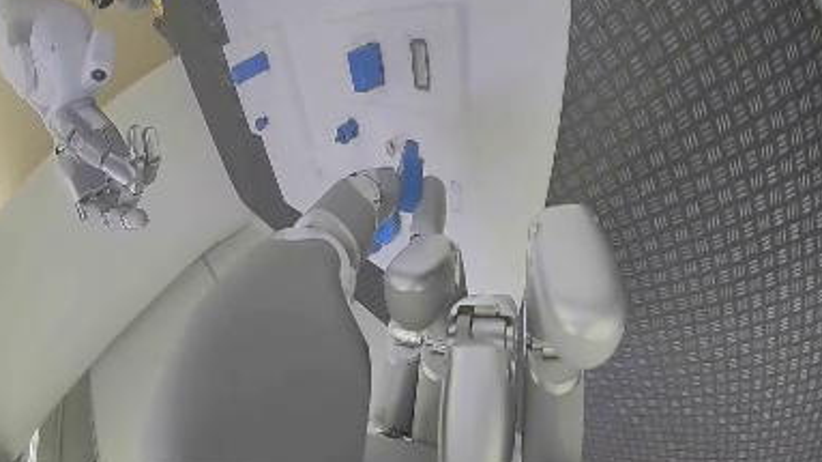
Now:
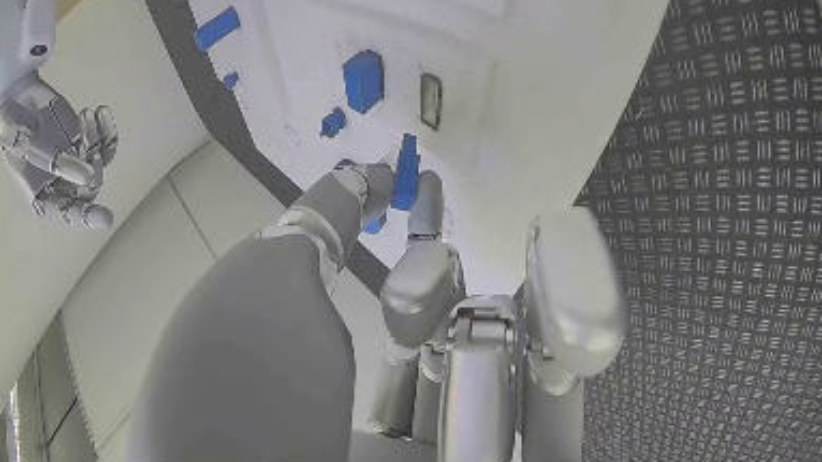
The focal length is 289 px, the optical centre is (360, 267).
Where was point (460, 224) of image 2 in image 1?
[467, 194]
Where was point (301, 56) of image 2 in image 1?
[318, 79]
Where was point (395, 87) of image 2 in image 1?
[392, 66]
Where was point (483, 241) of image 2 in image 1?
[491, 204]
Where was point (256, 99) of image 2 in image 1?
[283, 144]
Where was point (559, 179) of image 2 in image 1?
[540, 92]
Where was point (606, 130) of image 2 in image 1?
[563, 21]
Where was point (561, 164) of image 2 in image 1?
[538, 76]
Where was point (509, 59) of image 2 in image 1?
[473, 1]
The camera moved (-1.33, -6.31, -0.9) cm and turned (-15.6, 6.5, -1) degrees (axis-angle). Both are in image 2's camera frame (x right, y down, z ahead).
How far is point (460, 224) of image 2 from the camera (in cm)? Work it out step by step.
In image 1: (467, 194)
Lens distortion: too large to triangulate
Depth by eye ≈ 17.9 cm
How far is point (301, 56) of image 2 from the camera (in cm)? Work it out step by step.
In image 1: (318, 79)
Lens distortion: too large to triangulate
Depth by eye ≈ 18.8 cm
